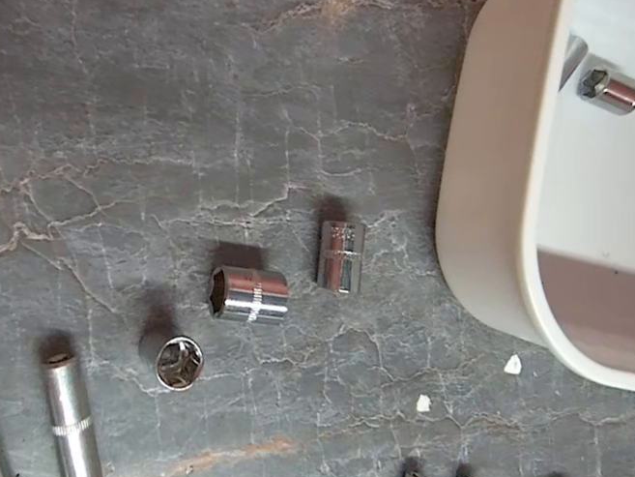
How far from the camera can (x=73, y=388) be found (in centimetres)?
21.5

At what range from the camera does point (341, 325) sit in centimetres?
28.0

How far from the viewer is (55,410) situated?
214 mm

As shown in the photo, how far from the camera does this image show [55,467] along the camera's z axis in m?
0.23

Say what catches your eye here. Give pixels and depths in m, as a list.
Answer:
- box [485, 159]: 0.262 m

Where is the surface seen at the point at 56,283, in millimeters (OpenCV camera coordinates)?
(-95, 15, 223)

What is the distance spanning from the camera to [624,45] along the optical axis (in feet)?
1.11

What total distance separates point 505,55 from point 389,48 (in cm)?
4.5

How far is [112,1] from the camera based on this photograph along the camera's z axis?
8.98 inches

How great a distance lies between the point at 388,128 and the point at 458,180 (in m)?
0.04

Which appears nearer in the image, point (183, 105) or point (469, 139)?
point (183, 105)

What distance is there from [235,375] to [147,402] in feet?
0.12

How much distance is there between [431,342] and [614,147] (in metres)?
0.12

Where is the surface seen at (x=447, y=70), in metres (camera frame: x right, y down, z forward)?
(0.052, -0.068, 0.298)

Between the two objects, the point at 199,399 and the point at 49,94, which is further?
the point at 199,399

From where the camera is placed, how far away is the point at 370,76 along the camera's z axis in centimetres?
28.0

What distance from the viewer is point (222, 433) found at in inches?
10.09

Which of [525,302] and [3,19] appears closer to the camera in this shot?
[3,19]
